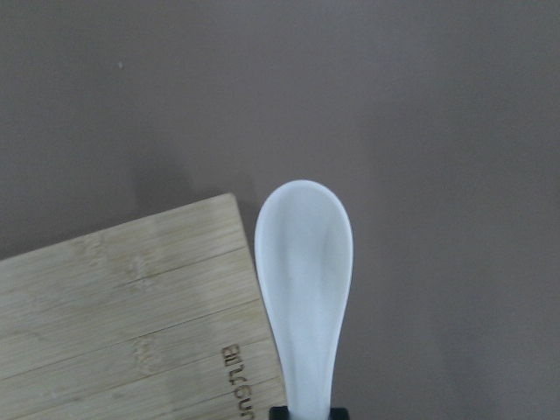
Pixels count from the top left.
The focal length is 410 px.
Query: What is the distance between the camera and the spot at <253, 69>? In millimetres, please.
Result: 267
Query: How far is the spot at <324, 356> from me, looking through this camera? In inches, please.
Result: 5.3
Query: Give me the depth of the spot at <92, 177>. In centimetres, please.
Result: 25.4
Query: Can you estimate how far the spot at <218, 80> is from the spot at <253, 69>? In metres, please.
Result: 0.024
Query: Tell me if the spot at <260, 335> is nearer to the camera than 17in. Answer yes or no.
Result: Yes.
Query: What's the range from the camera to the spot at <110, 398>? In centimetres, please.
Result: 22.4
